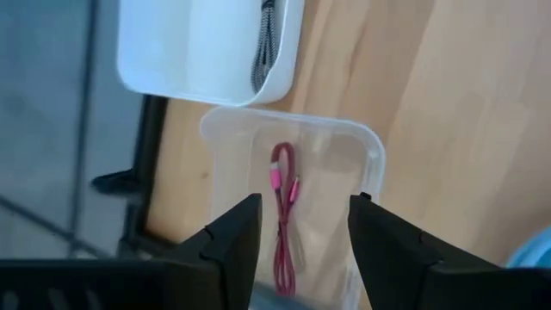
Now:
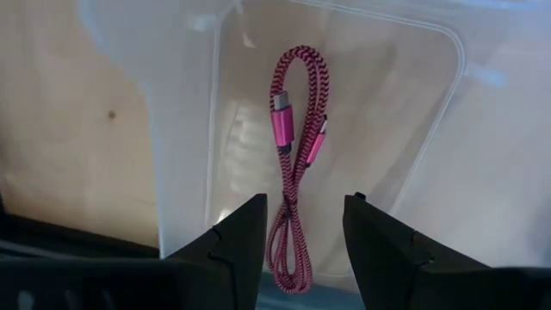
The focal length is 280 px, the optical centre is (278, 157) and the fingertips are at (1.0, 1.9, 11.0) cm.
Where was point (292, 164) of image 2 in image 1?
[283, 202]
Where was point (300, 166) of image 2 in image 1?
[289, 204]
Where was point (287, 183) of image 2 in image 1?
[281, 214]
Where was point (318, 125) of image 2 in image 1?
[294, 178]
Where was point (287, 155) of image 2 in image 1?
[279, 194]
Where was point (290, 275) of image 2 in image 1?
[286, 286]
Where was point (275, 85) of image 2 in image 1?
[273, 158]
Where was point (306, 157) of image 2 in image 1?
[290, 197]
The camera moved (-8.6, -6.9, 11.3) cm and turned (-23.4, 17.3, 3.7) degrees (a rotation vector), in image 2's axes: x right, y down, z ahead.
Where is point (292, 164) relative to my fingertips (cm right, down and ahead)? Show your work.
Same point in image 1: (283, 202)
Lens distortion: small
Corrected for the turn = (283, 202) rotated by (23.4, -17.3, -3.7) degrees = (194, 87)
Disparity in x = 194 − 292 = -98 px
Pixels from centre = 194 − 278 = -84 px
Depth = (focal length × move right − pixels from centre × move ahead) / disparity = (280 × (-8.6) − (-84) × 11.3) / (-98) = (-2408 − (-949.2)) / (-98) = -1458.8 / (-98) = 14.9 cm
Right of the camera = (x − centre x) × depth / focal length = (292 − 278) × 14.9 / 280 = 0.7 cm
Down from the camera = (y − centre y) × depth / focal length = (164 − 157) × 14.9 / 280 = 0.4 cm
Offset = (right, down, depth) − fingertips = (0.7, 0.4, 14.9) − (1.0, 1.9, 11.0) = (-0.3, -1.5, 3.9) cm
Would closing now pinch that exact spot? no
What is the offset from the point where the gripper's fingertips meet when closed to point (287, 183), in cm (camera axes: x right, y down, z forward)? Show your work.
Same point in image 1: (281, 214)
Lens distortion: small
Corrected for the turn = (281, 214) rotated by (23.4, -17.3, -3.7) degrees = (193, 100)
Disparity in x = 193 − 287 = -94 px
Pixels from centre = 193 − 278 = -85 px
Depth = (focal length × move right − pixels from centre × move ahead) / disparity = (280 × (-8.6) − (-85) × 11.3) / (-94) = (-2408 − (-960.5)) / (-94) = -1447.5 / (-94) = 15.4 cm
Right of the camera = (x − centre x) × depth / focal length = (287 − 278) × 15.4 / 280 = 0.5 cm
Down from the camera = (y − centre y) × depth / focal length = (183 − 157) × 15.4 / 280 = 1.4 cm
Offset = (right, down, depth) − fingertips = (0.5, 1.4, 15.4) − (1.0, 1.9, 11.0) = (-0.5, -0.5, 4.4) cm
Would closing now pinch that exact spot? no
